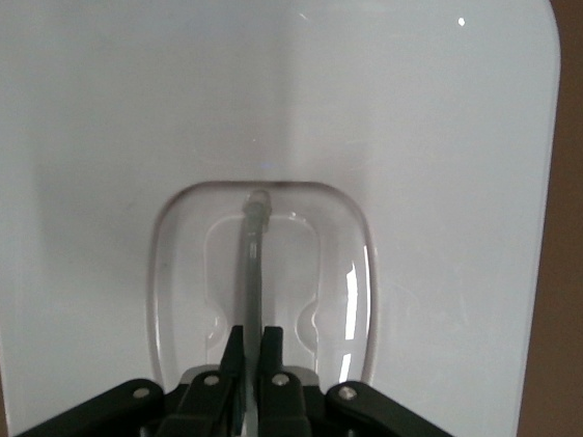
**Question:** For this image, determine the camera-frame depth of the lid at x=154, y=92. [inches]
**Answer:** 6 in

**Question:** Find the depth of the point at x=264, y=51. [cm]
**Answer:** 16 cm

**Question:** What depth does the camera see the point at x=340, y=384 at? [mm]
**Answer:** 116 mm

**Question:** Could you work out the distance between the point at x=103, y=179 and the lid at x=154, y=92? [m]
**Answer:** 0.04 m

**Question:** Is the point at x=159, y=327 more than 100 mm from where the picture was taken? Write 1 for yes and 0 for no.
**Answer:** 1

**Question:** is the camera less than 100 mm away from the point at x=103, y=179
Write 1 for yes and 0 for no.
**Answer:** 0

